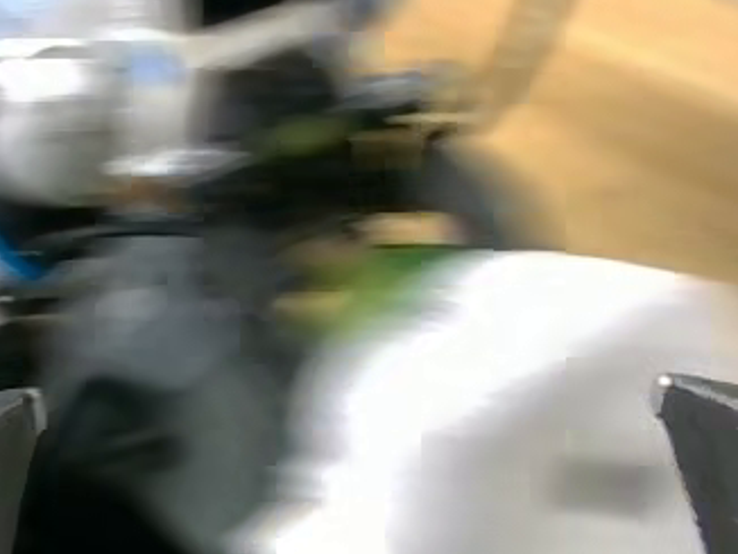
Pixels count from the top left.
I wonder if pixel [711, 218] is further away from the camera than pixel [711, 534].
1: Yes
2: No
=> 1
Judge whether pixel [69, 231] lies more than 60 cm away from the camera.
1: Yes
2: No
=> 2
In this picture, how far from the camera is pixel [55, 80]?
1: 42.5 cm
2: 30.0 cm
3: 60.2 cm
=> 2
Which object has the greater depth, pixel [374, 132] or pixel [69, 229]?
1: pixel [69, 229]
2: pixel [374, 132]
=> 1
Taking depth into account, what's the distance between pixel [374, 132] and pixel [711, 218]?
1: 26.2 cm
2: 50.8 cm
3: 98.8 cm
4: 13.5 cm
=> 1
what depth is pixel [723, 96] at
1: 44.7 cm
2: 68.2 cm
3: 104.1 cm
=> 1
